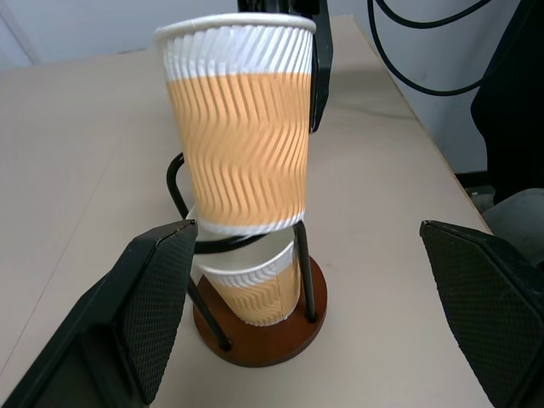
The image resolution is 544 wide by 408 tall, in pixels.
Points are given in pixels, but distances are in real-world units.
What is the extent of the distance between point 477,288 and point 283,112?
0.092 m

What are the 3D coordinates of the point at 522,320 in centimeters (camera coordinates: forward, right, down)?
(6.1, 4.6, 2.1)

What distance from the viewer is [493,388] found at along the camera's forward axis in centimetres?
7.0

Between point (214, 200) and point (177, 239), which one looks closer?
point (177, 239)

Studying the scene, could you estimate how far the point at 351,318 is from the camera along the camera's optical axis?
247mm

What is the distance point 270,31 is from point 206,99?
3.3cm

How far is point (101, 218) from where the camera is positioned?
0.347m

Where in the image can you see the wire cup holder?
(260, 327)

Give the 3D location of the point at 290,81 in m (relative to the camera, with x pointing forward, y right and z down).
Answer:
(0.131, 0.007, -0.049)

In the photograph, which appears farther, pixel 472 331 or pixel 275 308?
pixel 275 308

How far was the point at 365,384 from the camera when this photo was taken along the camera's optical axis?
21.9 centimetres

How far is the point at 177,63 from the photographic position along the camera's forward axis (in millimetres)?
124

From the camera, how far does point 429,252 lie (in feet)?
0.328

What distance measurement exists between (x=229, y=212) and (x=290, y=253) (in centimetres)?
4.7

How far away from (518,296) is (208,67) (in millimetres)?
112

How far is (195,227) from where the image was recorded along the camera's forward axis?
108mm

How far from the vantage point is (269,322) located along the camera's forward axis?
21.7 cm

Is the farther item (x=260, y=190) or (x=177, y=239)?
(x=260, y=190)
